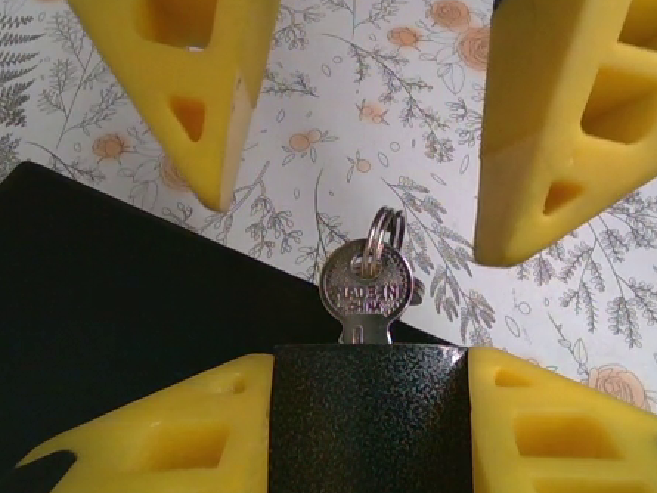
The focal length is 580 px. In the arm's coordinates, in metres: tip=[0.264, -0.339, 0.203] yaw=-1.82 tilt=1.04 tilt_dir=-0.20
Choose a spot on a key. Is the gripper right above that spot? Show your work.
Key: at (366, 306)
Spot straight below the gripper: (367, 381)
Offset right in the image ≈ 0.000 m
Offset up in the image ≈ 0.011 m
Image right, in the arm's axes = (cos(yaw), sin(yaw)) = (cos(-1.82), sin(-1.82)) = (-0.247, -0.969)
Image up, in the arm's axes = (-sin(yaw), cos(yaw)) = (0.969, -0.247)
Move = offset right · image right + offset up · image up = 0.000 · (-0.247, -0.969) + 0.011 · (0.969, -0.247) = (0.011, -0.003) m
New position = tip + move = (0.264, -0.339) + (0.011, -0.003) = (0.275, -0.342) m
Length of the move = √(0.011² + (-0.003)²) = 0.011 m
Lined up (within 0.02 m)? 0.011 < 0.02, so yes
